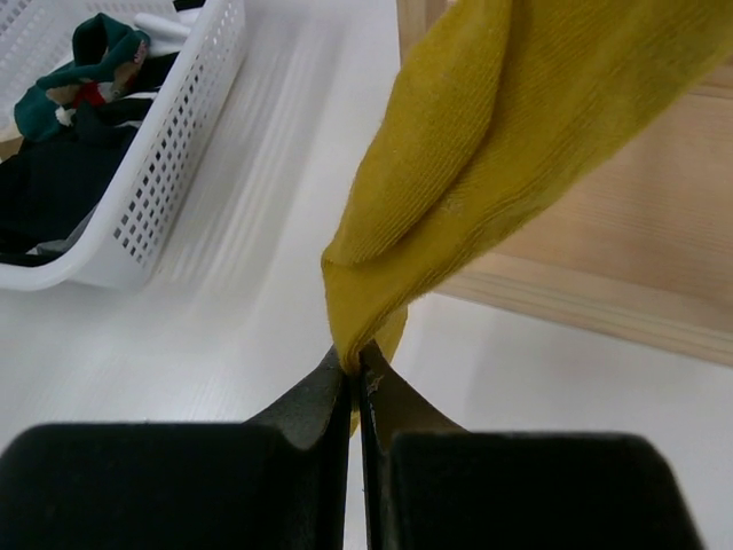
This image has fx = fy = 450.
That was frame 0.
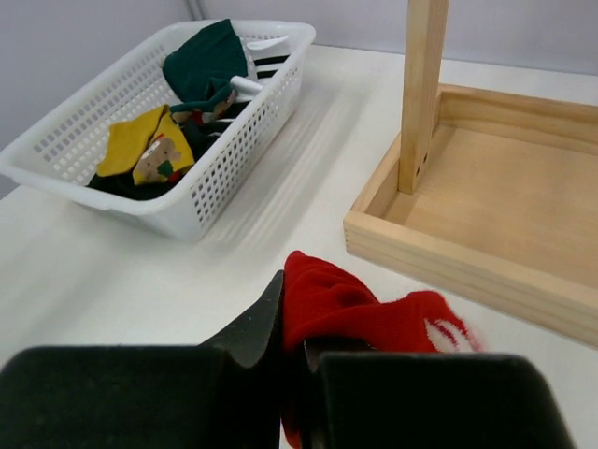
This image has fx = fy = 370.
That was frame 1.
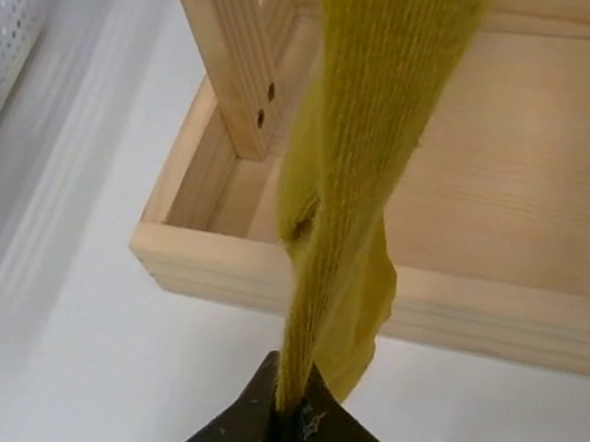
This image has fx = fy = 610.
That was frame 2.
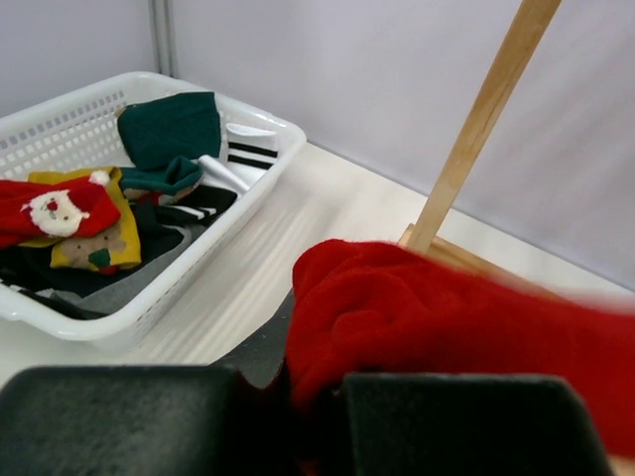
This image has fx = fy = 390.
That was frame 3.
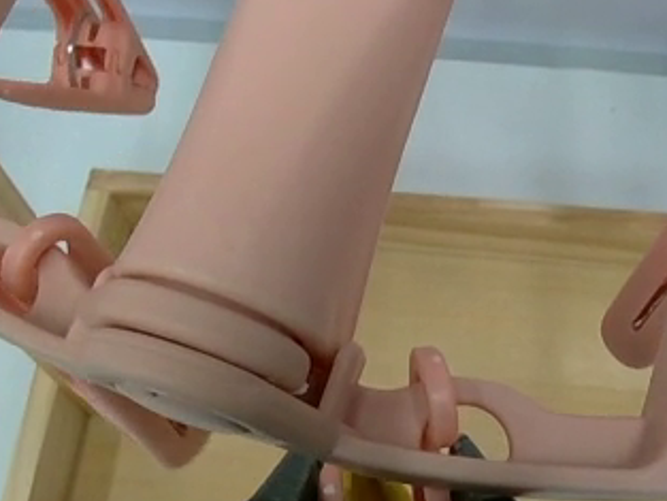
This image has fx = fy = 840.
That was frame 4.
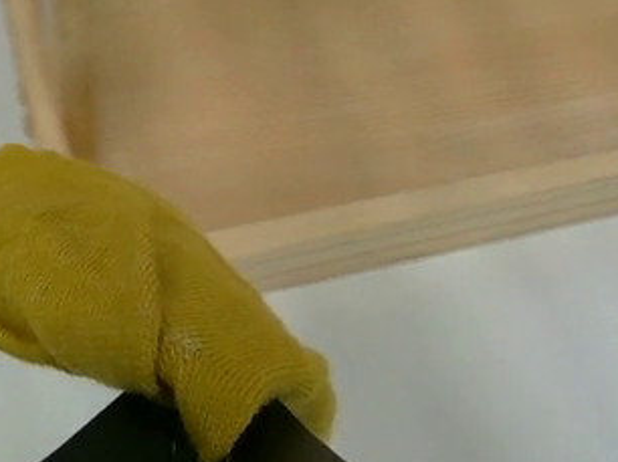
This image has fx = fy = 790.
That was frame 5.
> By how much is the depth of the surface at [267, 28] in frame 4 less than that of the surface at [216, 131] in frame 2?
9.9 in
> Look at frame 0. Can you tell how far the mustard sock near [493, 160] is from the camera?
3.3 in
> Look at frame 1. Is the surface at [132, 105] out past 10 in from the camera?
yes
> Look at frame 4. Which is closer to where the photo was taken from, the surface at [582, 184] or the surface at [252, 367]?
the surface at [252, 367]
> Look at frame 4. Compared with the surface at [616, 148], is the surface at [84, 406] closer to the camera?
yes
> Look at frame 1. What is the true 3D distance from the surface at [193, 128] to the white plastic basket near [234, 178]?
2.9 in
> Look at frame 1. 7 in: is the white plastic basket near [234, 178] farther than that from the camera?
yes
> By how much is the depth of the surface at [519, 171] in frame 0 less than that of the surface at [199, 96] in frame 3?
15.5 in
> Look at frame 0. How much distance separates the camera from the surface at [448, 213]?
3.6 in
